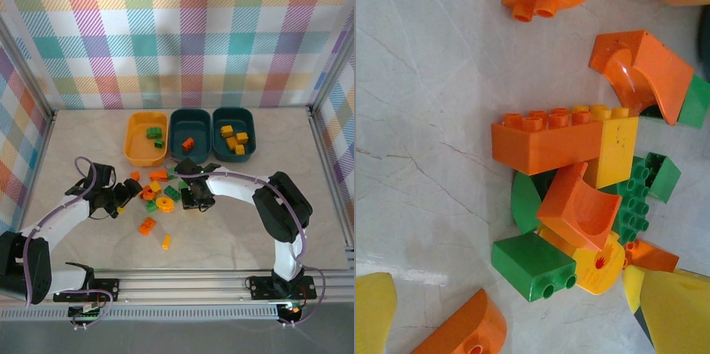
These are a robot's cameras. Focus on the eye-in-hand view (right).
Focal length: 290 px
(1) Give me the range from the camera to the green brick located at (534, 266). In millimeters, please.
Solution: Maybe 151 millimetres.
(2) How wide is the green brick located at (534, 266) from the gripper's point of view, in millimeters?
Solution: Best guess: 42 millimetres.
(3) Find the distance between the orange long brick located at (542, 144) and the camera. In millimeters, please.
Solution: About 129 millimetres from the camera.
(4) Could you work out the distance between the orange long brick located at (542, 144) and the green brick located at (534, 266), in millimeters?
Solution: They're about 65 millimetres apart.
